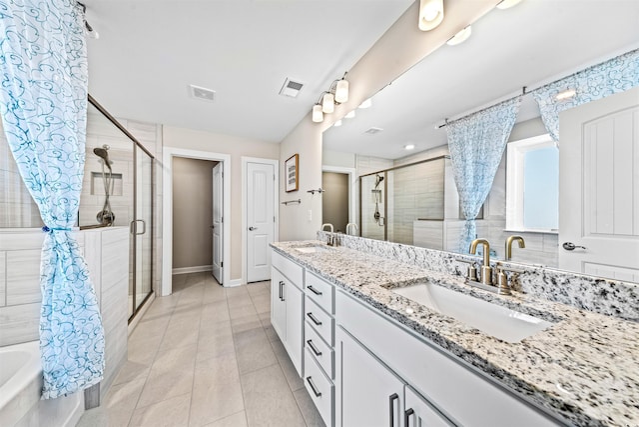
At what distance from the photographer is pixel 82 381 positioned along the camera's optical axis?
44.8 inches

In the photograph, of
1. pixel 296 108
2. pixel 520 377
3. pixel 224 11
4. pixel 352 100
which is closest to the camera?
pixel 520 377

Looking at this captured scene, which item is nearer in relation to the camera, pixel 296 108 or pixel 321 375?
pixel 321 375

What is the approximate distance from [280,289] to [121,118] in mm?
2927

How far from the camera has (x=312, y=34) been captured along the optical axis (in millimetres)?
1574

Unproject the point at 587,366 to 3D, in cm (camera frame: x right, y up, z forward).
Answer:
(54, -31, 47)

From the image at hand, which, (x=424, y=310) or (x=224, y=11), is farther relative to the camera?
(x=224, y=11)

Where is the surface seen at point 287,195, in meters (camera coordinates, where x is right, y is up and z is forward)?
(-0.48, 0.27, 3.46)

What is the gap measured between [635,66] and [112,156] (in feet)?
10.9

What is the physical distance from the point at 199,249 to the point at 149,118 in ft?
7.99

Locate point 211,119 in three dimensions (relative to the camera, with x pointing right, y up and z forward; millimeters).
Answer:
(-1357, 1176, 2910)

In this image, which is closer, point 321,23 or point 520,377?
point 520,377

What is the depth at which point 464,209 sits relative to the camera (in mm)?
1145

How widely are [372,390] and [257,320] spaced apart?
6.04 ft

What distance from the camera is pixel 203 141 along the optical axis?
330cm

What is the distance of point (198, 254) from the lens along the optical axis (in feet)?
14.5

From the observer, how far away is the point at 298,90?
7.39 feet

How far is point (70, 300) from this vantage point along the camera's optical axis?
1.13m

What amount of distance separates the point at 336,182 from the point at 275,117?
1313mm

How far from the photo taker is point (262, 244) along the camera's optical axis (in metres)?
3.73

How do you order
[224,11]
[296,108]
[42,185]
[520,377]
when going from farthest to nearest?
[296,108] → [224,11] → [42,185] → [520,377]

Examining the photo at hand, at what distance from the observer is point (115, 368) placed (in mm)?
1590

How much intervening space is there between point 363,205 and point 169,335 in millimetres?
2090
